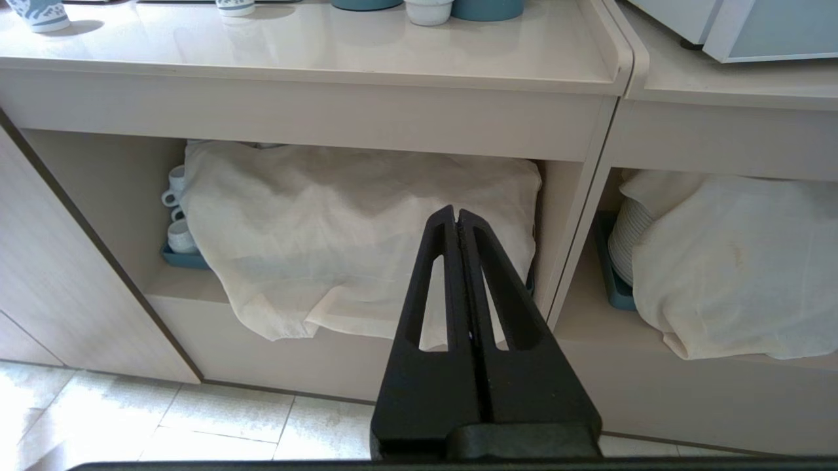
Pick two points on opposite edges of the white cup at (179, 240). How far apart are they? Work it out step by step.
Actual span ~ 7.1 cm
Endpoints: (172, 222), (185, 253)
Apparent span = sqrt((185 - 172)**2 + (253 - 222)**2) = 34 px
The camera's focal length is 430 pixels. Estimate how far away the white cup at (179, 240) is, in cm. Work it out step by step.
Distance = focal length * actual span / apparent span = 430 * 7.1 / 34 = 89.8 cm
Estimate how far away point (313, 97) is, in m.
0.510
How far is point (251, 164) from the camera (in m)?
0.863
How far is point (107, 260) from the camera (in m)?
0.790
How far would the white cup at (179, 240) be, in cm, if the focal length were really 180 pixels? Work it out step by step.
Distance = focal length * actual span / apparent span = 180 * 7.1 / 34 = 37.6 cm
